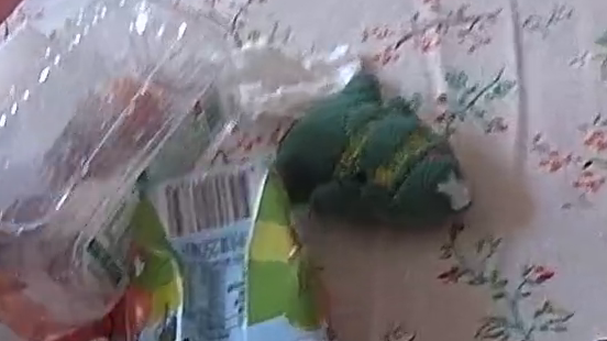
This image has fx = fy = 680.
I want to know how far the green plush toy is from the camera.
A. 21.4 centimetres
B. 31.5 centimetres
A.
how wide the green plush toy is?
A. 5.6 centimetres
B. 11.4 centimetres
A.
